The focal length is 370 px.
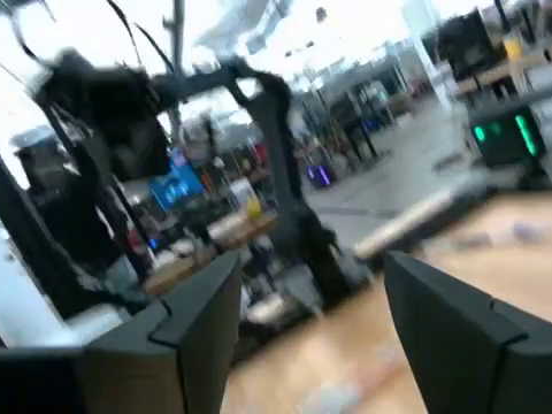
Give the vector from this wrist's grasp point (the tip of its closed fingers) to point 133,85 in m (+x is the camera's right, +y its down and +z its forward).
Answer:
(-0.155, -0.139, 0.265)

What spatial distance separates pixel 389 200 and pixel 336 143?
6.938ft

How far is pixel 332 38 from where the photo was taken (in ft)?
17.95

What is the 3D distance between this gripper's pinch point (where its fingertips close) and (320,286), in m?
0.54

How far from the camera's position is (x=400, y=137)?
568.1 centimetres

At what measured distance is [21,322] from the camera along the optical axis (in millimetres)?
4937

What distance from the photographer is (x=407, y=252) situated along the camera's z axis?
0.65 m

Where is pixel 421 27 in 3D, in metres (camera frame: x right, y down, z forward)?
(1.916, -2.369, 4.824)

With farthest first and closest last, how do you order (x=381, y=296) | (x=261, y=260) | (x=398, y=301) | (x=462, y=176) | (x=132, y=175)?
(x=462, y=176)
(x=261, y=260)
(x=381, y=296)
(x=132, y=175)
(x=398, y=301)

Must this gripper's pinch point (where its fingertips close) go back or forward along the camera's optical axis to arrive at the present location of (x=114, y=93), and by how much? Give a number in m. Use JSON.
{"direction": "forward", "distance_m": 0.261}

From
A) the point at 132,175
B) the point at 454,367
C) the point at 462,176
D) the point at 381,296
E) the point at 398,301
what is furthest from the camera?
the point at 462,176

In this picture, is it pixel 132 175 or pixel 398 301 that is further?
pixel 132 175

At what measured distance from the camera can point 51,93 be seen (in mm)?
384

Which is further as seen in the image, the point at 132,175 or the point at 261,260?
the point at 261,260

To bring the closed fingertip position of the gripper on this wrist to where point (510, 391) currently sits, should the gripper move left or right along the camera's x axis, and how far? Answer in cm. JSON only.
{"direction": "right", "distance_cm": 2.4}

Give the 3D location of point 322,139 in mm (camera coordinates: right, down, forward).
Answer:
(734, -1058, 5846)

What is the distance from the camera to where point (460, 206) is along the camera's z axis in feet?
2.27

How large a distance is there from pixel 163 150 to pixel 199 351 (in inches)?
12.78

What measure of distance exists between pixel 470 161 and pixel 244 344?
389.0cm

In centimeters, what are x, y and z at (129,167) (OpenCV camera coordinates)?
(-13.5, -3.7, 34.6)

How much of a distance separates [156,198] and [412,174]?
2.94 meters

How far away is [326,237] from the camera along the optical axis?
2.060 feet

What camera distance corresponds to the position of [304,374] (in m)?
0.48

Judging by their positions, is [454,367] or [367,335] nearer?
[454,367]

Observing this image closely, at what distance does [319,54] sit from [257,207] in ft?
13.93

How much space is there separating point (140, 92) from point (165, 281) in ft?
4.79

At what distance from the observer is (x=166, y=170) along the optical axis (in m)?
0.37
